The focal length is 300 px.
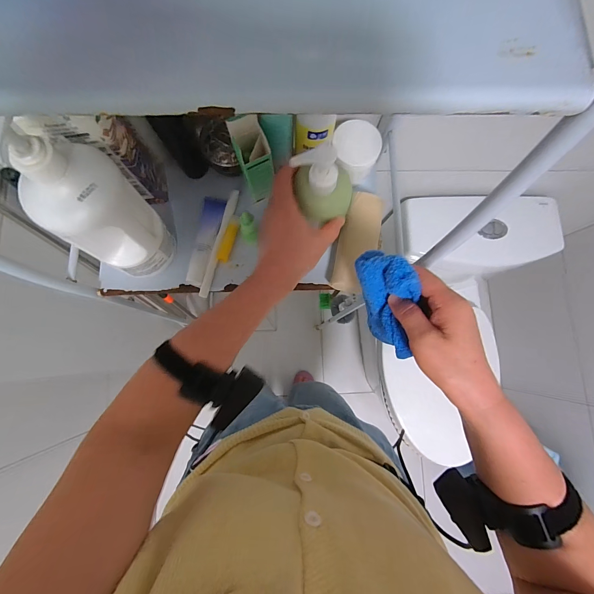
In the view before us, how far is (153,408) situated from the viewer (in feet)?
0.856

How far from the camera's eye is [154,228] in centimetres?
39.0

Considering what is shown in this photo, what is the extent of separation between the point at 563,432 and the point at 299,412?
1.164 metres

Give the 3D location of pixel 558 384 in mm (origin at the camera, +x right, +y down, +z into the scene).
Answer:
(918, 306, 1047)

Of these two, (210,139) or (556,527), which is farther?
(210,139)

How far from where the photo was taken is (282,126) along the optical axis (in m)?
0.387

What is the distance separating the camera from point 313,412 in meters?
0.416

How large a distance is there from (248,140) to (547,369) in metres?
1.281

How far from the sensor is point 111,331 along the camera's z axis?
640mm

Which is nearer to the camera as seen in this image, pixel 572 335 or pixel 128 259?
pixel 128 259

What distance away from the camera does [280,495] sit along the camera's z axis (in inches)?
10.03

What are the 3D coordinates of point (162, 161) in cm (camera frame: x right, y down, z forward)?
(-21.6, -21.8, 48.0)

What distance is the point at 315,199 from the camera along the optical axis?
336mm

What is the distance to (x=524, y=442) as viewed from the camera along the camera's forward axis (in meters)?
0.246

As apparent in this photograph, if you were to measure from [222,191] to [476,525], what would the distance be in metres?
0.516

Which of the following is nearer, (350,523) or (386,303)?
(350,523)

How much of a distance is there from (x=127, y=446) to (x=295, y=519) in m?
0.143

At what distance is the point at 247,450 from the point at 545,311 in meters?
1.190

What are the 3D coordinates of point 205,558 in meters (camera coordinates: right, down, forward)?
(-0.056, 0.161, 0.183)

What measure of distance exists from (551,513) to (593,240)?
1.005 metres

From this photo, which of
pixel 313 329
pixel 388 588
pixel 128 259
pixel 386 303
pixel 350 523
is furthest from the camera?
pixel 313 329

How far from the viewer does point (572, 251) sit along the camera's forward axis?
0.958m

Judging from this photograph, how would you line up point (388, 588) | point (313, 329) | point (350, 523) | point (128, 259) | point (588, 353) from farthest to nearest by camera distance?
point (313, 329)
point (588, 353)
point (128, 259)
point (350, 523)
point (388, 588)
